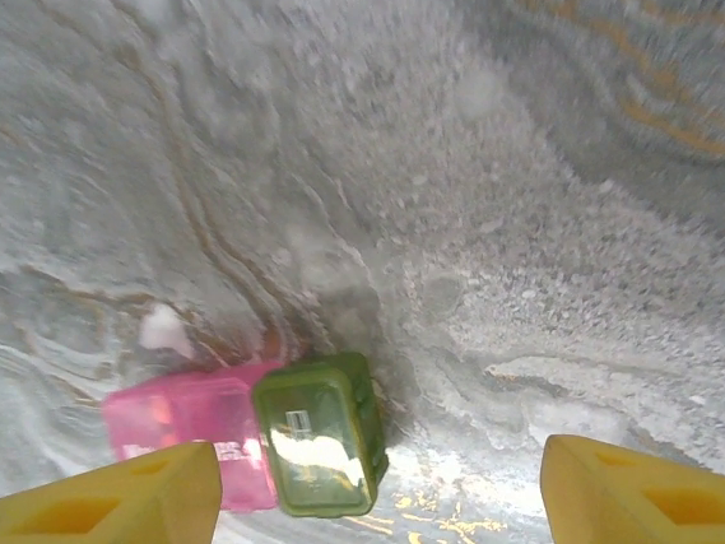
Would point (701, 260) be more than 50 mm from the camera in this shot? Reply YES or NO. YES
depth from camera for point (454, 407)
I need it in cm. 14.3
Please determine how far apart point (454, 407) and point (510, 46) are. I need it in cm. 9.8
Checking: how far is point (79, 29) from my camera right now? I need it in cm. 16.6
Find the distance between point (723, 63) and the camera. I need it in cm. 11.0
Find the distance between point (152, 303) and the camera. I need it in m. 0.173
